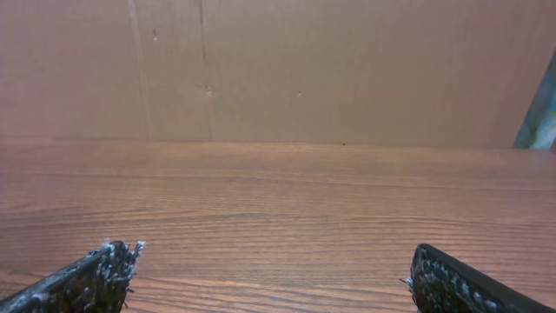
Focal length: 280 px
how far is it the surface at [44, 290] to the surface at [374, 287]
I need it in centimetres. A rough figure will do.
30 centimetres
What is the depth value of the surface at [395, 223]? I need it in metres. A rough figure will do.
0.38 metres
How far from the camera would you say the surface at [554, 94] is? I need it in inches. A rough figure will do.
22 inches
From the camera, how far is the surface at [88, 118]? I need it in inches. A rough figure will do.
25 inches
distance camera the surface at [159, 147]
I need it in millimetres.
611 millimetres
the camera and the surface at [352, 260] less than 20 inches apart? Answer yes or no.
Yes
